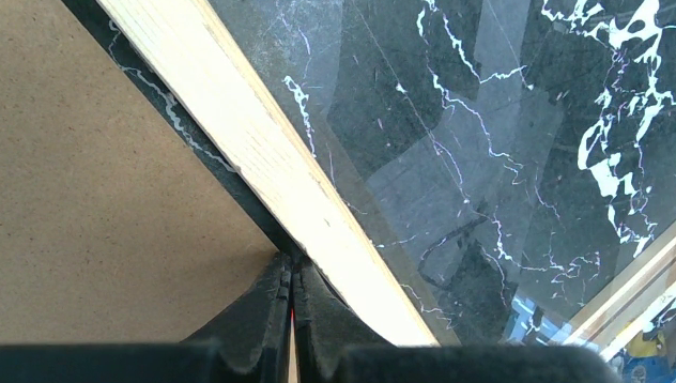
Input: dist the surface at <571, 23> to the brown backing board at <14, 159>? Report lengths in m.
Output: ~0.183 m.
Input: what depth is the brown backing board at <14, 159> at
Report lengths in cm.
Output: ~9.8 cm.
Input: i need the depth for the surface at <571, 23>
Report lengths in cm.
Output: ~17.6 cm.
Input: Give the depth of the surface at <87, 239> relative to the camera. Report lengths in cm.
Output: ~11.3 cm.
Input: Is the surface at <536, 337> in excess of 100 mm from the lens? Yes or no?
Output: Yes.
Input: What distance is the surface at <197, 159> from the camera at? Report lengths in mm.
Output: ~119 mm.
